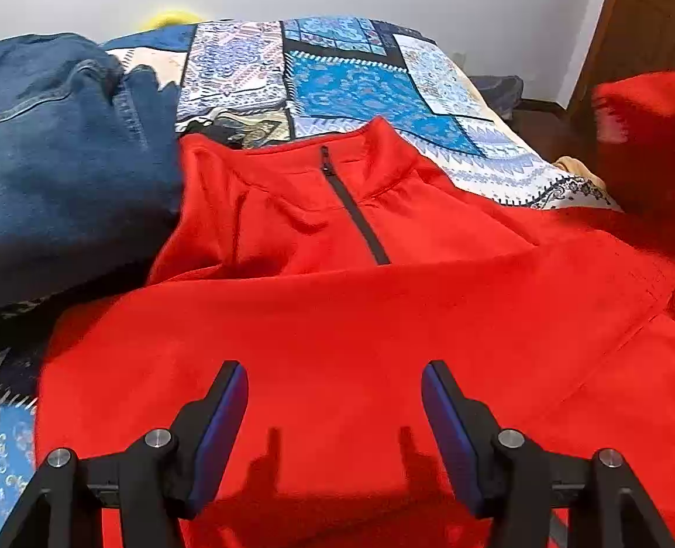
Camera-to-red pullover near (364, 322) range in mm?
Around 207 millimeters.
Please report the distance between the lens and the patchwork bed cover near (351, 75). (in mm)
Around 516 millimeters.
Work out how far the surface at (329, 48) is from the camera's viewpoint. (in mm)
Around 529 millimeters.
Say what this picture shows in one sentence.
It shows robot grippers held over a red garment spread out on a patterned bed, with some blue denim beside it.
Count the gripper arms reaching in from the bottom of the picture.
Two
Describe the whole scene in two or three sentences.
A bright red top with a dark zip at its neck lies on a bed with a blue and white patchwork cover, and blue denim is bunched up on the left. Two dark gripper arms reach in from the bottom corners. A pale wall and something brown like a door are in the background.
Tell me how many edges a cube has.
A cube has 12 edges.
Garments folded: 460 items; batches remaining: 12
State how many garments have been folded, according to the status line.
460 items
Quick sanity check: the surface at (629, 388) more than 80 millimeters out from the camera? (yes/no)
Yes.
